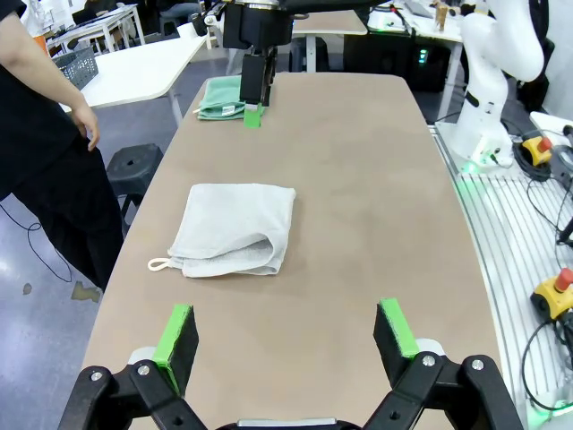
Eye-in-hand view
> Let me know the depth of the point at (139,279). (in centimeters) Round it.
48
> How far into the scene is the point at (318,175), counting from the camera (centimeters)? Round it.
60
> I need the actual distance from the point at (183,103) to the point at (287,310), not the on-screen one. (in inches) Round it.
104
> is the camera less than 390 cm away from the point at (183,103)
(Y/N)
Y
